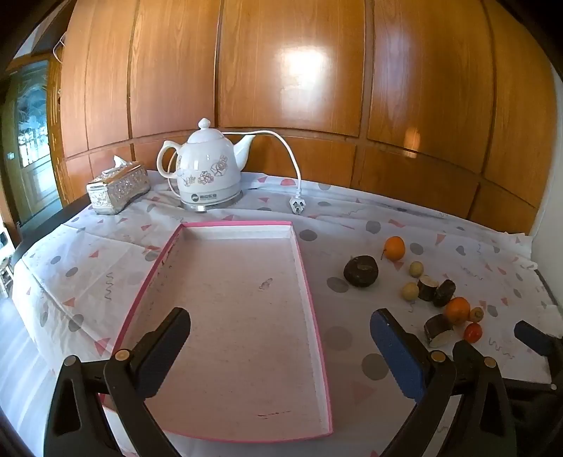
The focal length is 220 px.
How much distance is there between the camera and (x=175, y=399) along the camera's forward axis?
137 mm

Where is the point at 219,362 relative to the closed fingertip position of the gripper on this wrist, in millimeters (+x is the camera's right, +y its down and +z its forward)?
(-56, 76, 45)

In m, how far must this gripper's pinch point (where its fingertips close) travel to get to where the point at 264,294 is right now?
0.126

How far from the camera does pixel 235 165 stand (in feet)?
1.451

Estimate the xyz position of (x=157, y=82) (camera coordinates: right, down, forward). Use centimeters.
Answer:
(-38.9, -51.5, 45.7)

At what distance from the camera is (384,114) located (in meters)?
0.404

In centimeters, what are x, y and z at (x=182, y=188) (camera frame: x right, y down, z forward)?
(-21.1, -12.3, 42.7)

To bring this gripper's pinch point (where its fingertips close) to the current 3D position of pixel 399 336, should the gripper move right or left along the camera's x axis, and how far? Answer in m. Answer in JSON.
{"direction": "right", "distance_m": 0.051}

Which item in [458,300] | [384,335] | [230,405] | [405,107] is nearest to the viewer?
[384,335]

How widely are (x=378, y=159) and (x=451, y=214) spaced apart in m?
0.282

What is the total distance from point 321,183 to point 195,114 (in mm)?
414

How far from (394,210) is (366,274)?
294 mm

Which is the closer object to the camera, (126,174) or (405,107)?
(405,107)

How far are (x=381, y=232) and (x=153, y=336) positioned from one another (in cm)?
40.9

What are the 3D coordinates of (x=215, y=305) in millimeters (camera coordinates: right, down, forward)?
(-74, 70, 234)

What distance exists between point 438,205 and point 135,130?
1.010 m

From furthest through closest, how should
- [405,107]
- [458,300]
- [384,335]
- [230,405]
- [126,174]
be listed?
1. [126,174]
2. [405,107]
3. [458,300]
4. [230,405]
5. [384,335]

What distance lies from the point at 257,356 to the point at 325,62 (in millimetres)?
582

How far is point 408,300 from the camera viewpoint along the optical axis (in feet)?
0.822

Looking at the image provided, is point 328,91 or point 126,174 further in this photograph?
point 126,174

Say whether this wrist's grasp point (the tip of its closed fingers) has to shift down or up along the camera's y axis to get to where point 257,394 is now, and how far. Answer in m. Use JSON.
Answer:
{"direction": "down", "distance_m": 0.093}

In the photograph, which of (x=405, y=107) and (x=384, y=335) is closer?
(x=384, y=335)

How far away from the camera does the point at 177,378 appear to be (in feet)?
0.506

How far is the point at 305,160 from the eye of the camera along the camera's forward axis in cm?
52.2

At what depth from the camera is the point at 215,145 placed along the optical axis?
40.0cm

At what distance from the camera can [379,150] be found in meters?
0.461

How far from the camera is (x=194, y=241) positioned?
339mm
